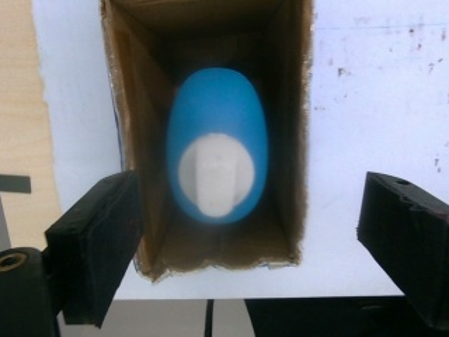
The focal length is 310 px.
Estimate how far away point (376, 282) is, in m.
0.368
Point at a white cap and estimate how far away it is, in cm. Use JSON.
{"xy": [216, 173], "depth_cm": 14.2}
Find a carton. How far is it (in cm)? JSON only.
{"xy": [171, 38], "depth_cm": 27.7}
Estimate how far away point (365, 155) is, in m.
0.331
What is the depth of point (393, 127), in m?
0.324
